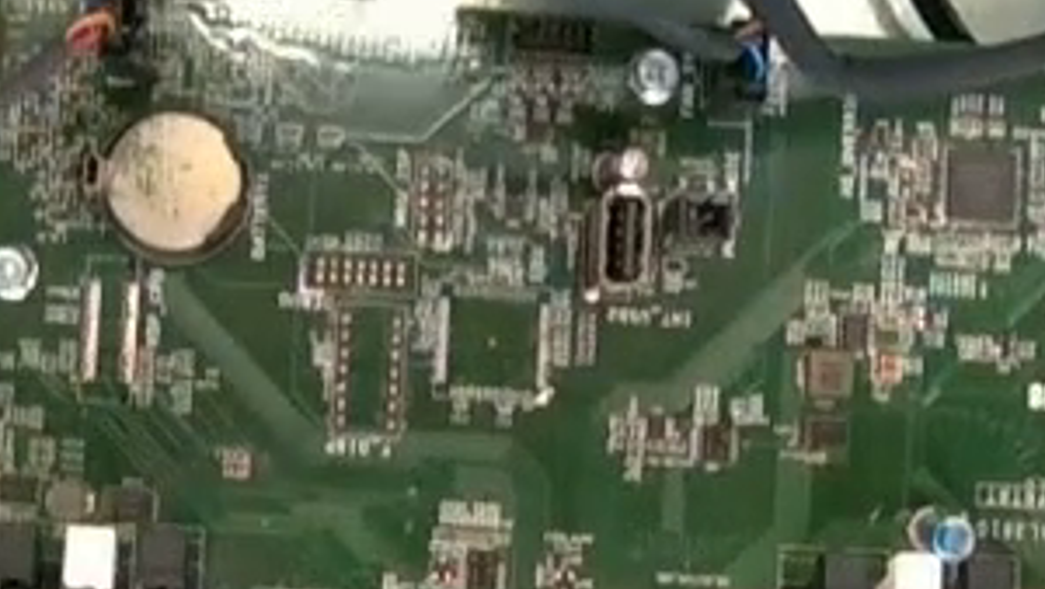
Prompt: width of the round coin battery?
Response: ~2.1 cm

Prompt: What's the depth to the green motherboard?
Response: ~21.0 cm

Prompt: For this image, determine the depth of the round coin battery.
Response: ~20.1 cm

